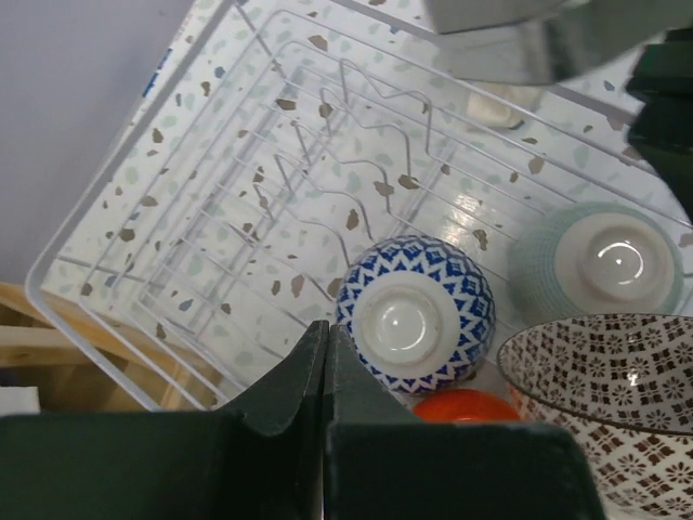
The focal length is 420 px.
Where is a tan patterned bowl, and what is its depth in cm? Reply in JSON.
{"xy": [610, 378], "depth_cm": 21.4}
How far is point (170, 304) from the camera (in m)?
0.406
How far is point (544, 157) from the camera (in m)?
0.356
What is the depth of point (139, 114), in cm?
46.5
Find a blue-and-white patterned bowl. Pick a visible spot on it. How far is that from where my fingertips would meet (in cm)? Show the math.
Where the fingertips would meet: at (330, 333), depth ≈ 14.8 cm
Blue-and-white patterned bowl: at (415, 300), depth ≈ 26.2 cm
Ahead = object depth - fingertip depth = 26.2 - 14.8 = 11.4 cm
Right of the fingertips ≈ 4.6 cm
Down from the fingertips ≈ -0.1 cm
Straight-line distance = √(ahead² + right² + down²) = √(11.4² + 4.6² + (-0.1)²) = 12.3 cm
